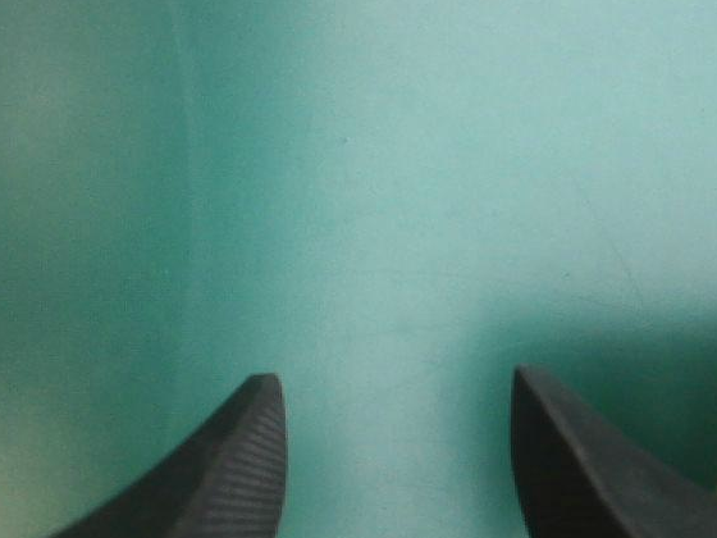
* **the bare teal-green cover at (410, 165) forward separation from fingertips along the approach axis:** 9.6 in
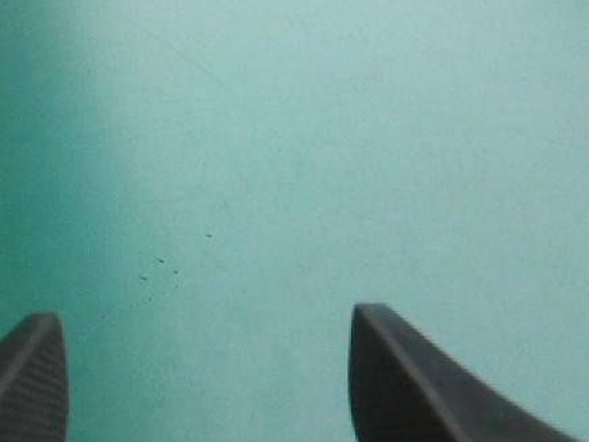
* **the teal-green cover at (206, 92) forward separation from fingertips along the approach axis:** 12.3 in
